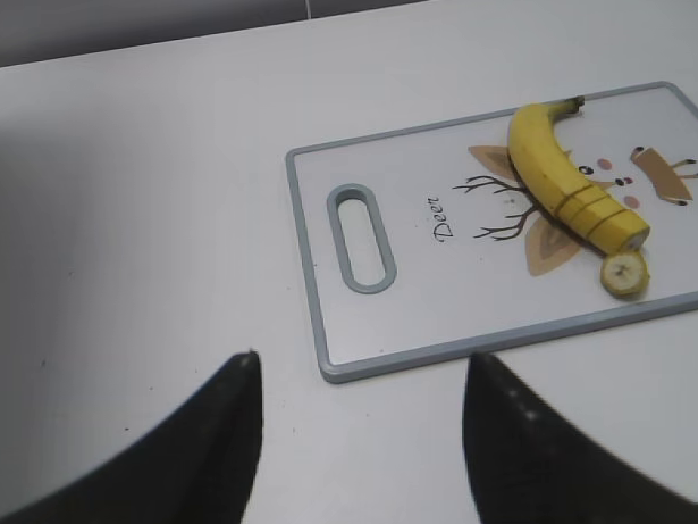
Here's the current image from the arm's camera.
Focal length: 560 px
Query: What's the depth to pixel [428, 283]? Roughly is fine.
Result: 40 centimeters
Query: Need the farther of pixel [671, 383] and pixel [101, 186] from the camera.
Result: Pixel [101, 186]
Query: Does pixel [412, 302] or pixel [91, 167] sit farther from the camera?
Result: Pixel [91, 167]
Query: Guess how far pixel [359, 381] is from the lens. Roughly is fine.
Result: 36 centimeters
Query: What depth does the camera see pixel [182, 30] at? Roughly is fine.
Result: 65 centimeters
Query: distance from pixel [101, 186] to pixel [359, 381]? Roughly is fine.
Result: 28 centimeters
Query: I want to know how far pixel [671, 383] is from pixel [91, 167]. Roughly is fine.
Result: 48 centimeters
